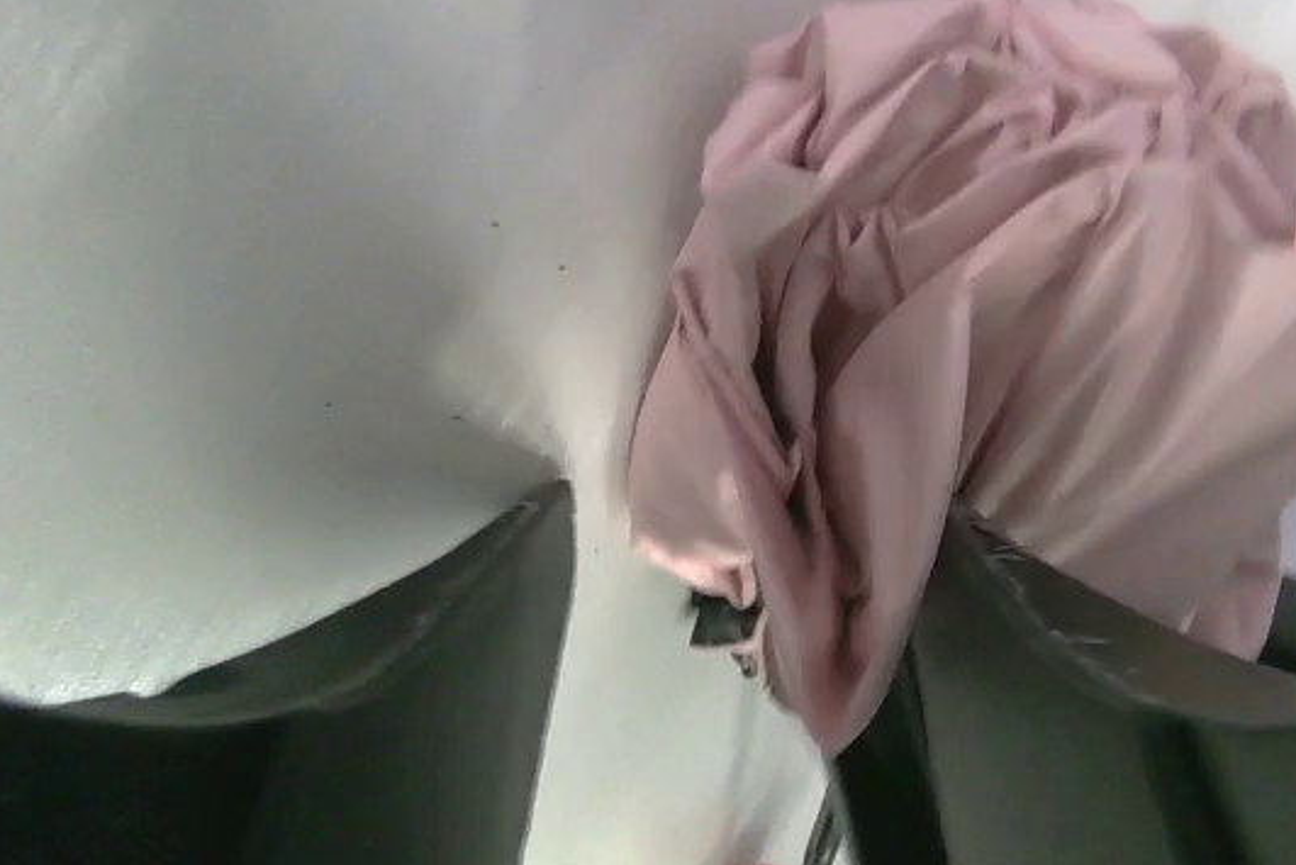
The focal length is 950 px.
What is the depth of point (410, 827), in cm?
8.2
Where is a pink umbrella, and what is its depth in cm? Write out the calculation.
Location: (1026, 286)
Edges: (690, 235), (1280, 521)
Span in pixels = sqrt((1280 - 690)^2 + (521 - 235)^2) = 656 px
True span: about 10.1 cm
Distance from the camera = focal length * true span / span in pixels = 950 * 10.1 / 656 = 14.6 cm
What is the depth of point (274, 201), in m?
0.10
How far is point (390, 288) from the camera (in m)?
0.11
